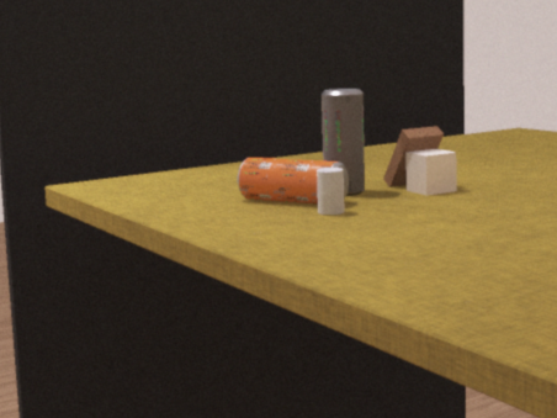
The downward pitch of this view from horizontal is 11 degrees.
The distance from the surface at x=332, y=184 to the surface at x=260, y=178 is 0.119 m.
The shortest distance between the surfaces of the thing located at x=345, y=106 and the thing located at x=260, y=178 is 0.022 m.
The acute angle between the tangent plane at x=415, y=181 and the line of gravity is 0 degrees.
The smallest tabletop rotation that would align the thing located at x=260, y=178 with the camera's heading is 60 degrees.
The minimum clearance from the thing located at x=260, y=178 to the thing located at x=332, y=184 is 0.007 m.
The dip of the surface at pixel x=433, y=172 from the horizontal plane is 90 degrees.
